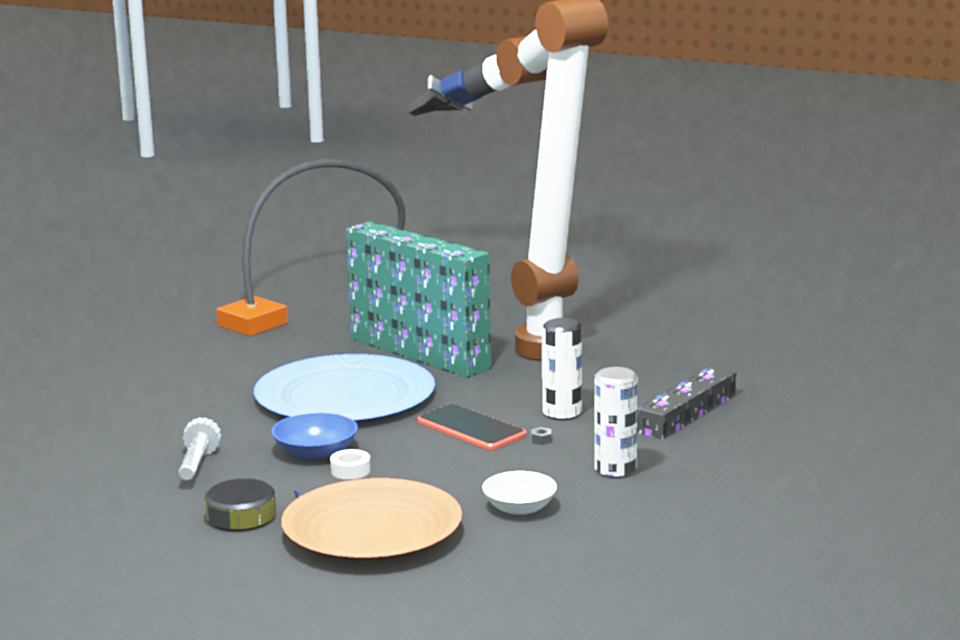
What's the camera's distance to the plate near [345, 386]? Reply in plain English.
The camera is 2.57 m from the plate near [345, 386].
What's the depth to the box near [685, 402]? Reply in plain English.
Its depth is about 2.40 m.
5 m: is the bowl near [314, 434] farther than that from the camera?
nope
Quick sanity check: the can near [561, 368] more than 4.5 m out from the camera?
nope
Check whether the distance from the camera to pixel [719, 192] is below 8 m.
yep
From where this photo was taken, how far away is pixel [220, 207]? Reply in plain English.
It's roughly 3.50 m from the lens.
